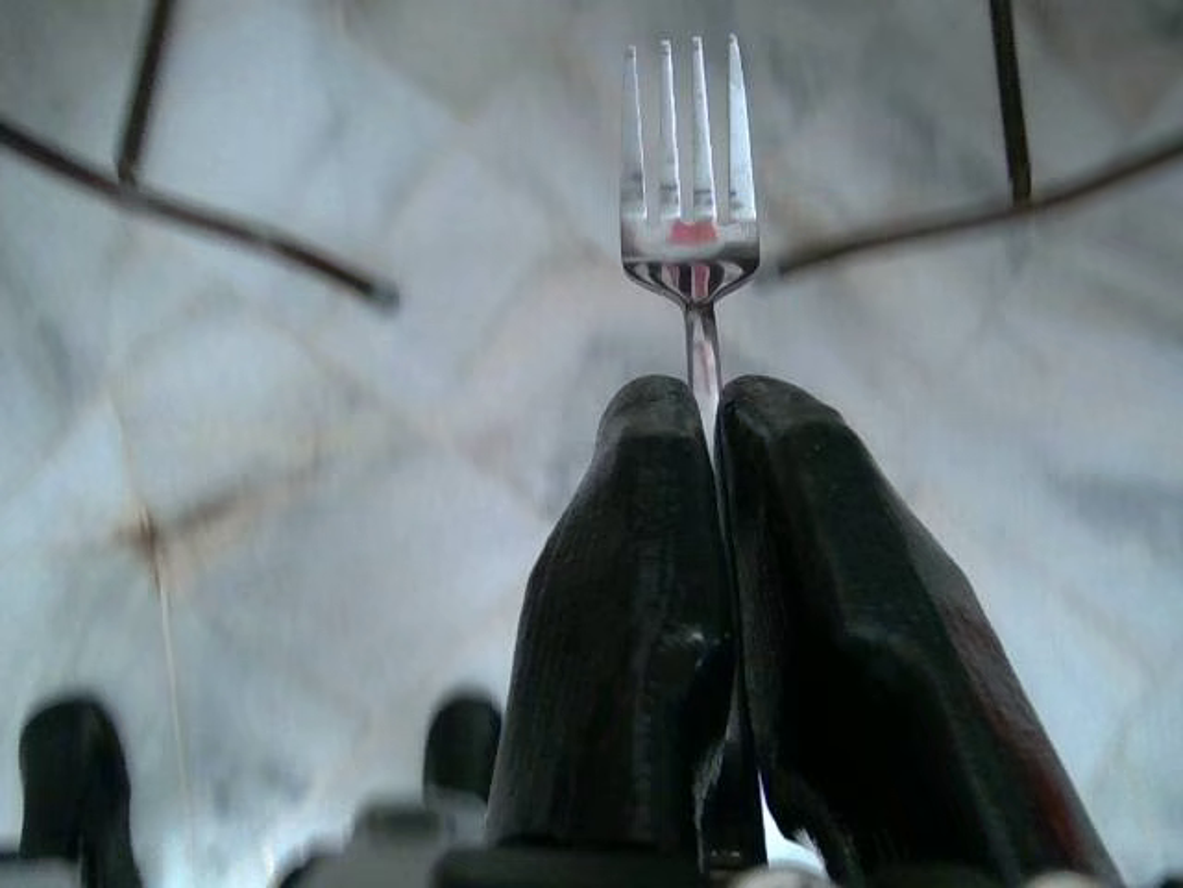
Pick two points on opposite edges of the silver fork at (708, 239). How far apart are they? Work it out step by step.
True span ≈ 2.3 cm
Edges: (621, 243), (757, 237)
Span in the image = √((757 − 621)² + (243 − 237)²) = 136 px
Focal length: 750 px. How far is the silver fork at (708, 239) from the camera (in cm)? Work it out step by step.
Distance from the camera = focal length × true span ÷ span in the image = 750 × 2.3 ÷ 136 = 12.7 cm
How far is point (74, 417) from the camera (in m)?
0.684
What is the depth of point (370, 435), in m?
0.702
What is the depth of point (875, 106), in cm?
87.7
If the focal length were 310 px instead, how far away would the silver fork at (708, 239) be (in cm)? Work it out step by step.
Distance from the camera = focal length × true span ÷ span in the image = 310 × 2.3 ÷ 136 = 5.2 cm
